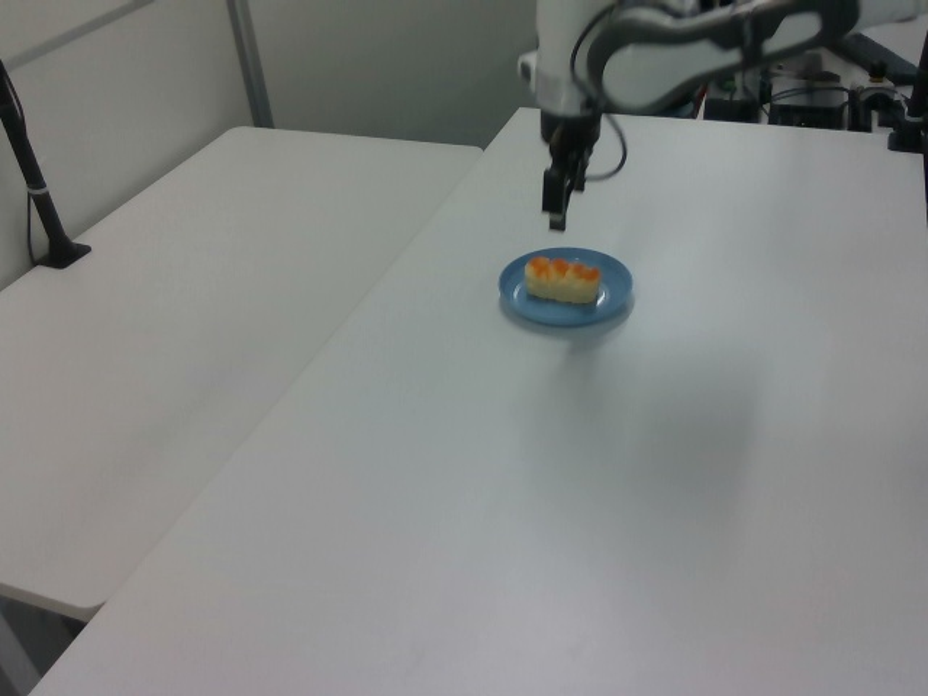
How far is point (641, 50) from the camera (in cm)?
87.2
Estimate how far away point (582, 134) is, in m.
1.066
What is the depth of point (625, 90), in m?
0.898
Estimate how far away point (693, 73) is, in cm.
88.0
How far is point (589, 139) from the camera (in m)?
1.077
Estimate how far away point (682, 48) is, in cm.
86.6
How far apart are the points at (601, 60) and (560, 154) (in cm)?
20.0
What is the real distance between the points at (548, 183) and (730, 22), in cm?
30.4
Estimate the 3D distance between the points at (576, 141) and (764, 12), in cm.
28.9
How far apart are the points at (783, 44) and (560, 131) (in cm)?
29.1
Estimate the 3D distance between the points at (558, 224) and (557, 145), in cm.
10.6
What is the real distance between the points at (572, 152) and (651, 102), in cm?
18.8
